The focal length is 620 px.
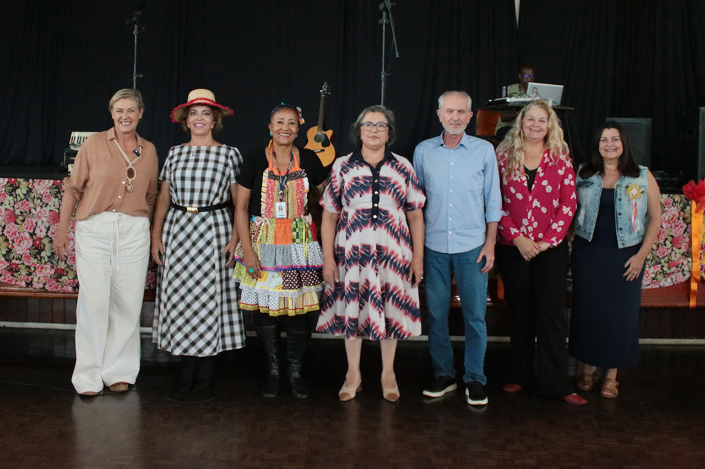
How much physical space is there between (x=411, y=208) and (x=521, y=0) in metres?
5.01

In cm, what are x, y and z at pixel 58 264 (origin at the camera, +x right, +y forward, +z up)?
(-177, 371, -18)

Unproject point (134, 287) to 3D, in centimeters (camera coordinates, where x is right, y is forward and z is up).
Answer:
(-111, 313, -27)

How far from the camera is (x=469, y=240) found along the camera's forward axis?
2.98 metres

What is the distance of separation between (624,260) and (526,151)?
0.75 metres

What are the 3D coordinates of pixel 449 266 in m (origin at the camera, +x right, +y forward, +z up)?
(0.48, 3.06, -0.16)

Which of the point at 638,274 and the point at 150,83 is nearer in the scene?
the point at 638,274

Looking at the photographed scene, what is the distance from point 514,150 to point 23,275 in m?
2.94

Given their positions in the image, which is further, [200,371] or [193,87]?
[193,87]

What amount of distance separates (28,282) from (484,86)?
17.3 feet

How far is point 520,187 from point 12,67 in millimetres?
6907

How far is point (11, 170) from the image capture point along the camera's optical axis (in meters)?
6.33

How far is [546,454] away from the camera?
2.47 meters

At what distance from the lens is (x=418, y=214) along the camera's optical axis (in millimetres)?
2967

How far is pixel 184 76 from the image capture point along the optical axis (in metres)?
7.41

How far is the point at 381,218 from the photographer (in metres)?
2.89

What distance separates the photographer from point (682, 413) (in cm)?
298

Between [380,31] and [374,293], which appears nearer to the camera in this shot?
[374,293]

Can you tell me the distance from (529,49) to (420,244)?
489 cm

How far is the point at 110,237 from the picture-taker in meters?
3.03

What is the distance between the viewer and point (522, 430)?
271cm
